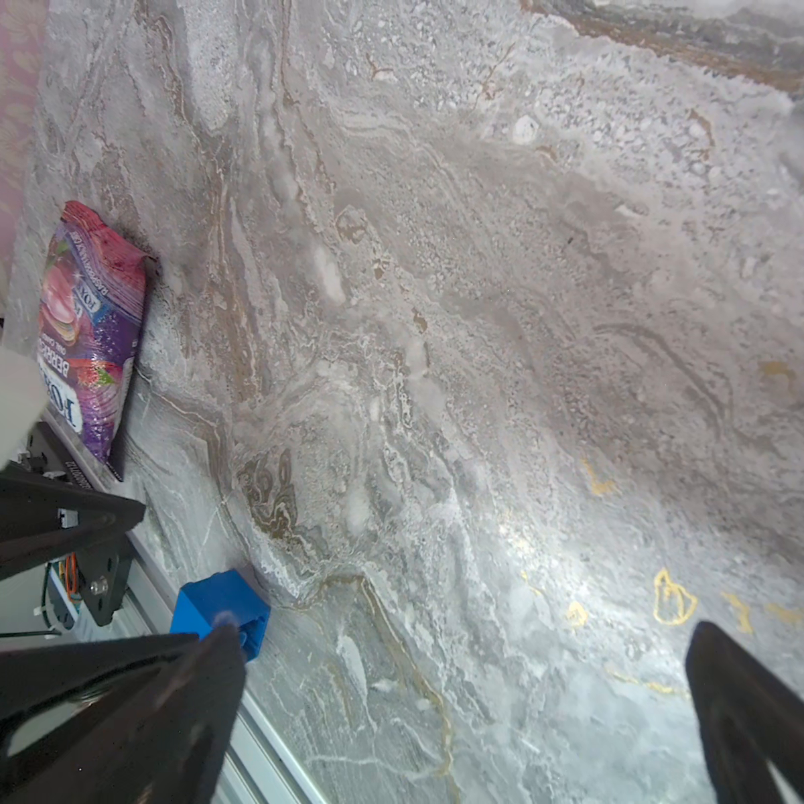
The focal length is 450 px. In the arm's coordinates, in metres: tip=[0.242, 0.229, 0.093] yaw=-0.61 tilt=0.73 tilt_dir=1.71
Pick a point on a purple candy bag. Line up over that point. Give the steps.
Purple candy bag: at (93, 333)
Where the gripper would land: (574, 549)
Error right in the picture ≈ -0.323 m
Error up in the picture ≈ 0.097 m
Picture right, in the arm's axes = (cos(yaw), sin(yaw)) = (cos(-0.61), sin(-0.61)) = (0.820, -0.573)
Picture up, in the arm's axes = (-sin(yaw), cos(yaw)) = (0.573, 0.820)
Move = error right * picture right + error up * picture up = -0.323 * (0.820, -0.573) + 0.097 * (0.573, 0.820) = (-0.209, 0.265) m
New position = tip + move = (0.242, 0.229) + (-0.209, 0.265) = (0.033, 0.494) m
Length of the move = sqrt((-0.209)^2 + 0.265^2) = 0.337 m
Lined up before moving (within 0.02 m)? 0.337 >= 0.02, so no
